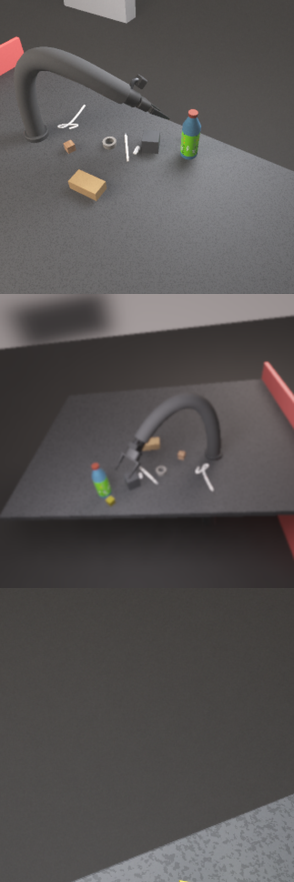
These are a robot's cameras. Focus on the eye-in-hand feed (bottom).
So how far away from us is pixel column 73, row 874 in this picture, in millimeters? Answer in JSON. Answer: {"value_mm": 1033}
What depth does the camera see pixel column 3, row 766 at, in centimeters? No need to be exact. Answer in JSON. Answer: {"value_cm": 121}
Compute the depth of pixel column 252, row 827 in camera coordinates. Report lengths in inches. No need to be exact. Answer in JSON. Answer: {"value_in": 13}
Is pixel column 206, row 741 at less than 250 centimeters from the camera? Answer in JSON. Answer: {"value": true}
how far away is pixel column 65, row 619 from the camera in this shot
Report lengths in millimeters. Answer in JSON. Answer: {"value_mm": 1737}
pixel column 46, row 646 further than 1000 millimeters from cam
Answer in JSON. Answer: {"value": true}
